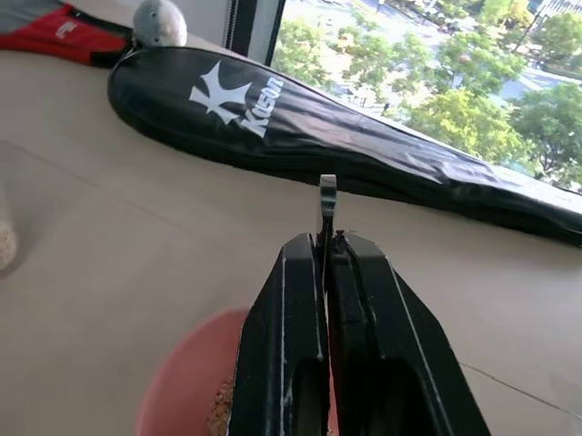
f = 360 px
The camera is separated from point (356, 142) by 38 cm.
The direct distance between point (435, 175) and point (356, 257) works out to 33 cm.
Comparing how far point (435, 175) and point (176, 218) are from the camera, the nearer is point (176, 218).
The 3D distance between point (275, 165) and point (176, 218) comes to 12 cm.
The depth of point (275, 165) is 38 cm.
The z-distance from the camera to point (356, 257) is 7 cm.
The depth of point (372, 163) is 37 cm.
distance from point (145, 76) to point (356, 142) is roughly 25 cm
